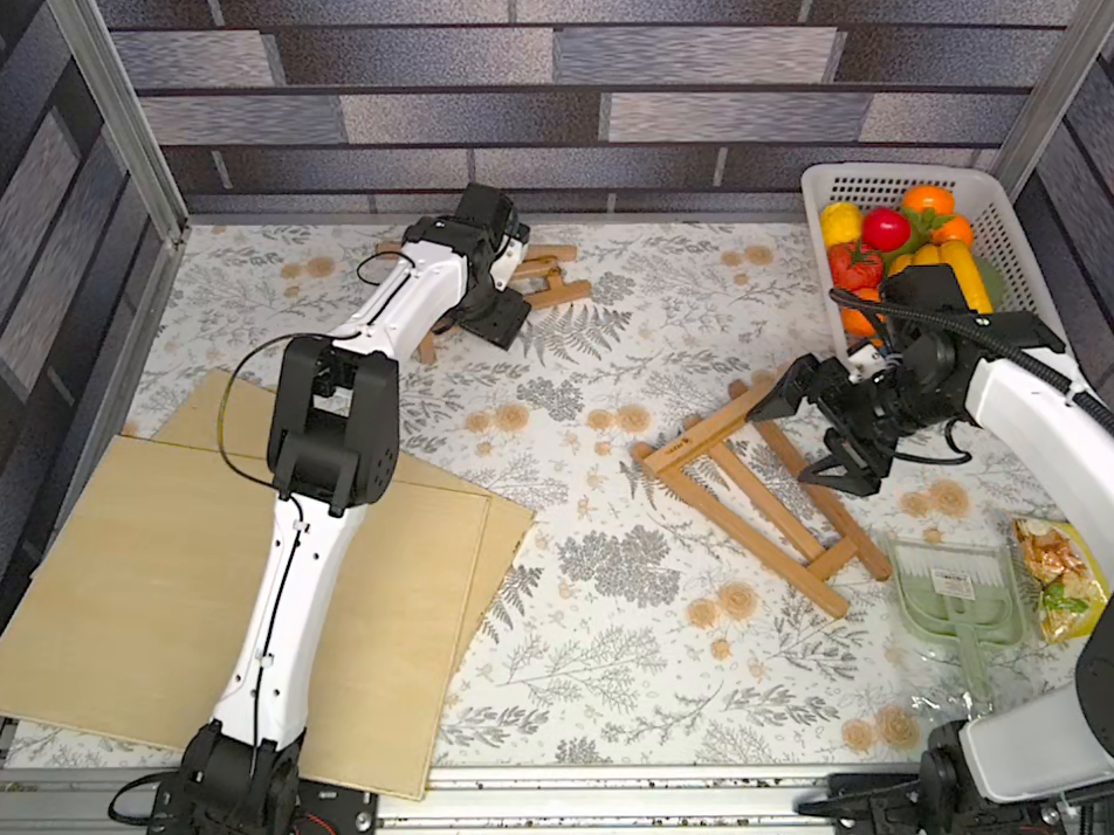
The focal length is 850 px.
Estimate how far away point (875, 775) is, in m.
0.778
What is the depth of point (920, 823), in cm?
74.4
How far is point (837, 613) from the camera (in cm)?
85.5
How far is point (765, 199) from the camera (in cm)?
126.1
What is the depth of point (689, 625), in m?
0.869
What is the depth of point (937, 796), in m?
0.679
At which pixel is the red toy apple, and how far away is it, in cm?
(886, 229), 109.0 cm
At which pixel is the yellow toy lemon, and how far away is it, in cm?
(840, 225), 114.0 cm
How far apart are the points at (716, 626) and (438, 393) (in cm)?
41.7
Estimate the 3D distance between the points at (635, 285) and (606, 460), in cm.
27.1
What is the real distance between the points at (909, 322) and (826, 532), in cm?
32.1
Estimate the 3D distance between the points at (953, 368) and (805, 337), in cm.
47.8
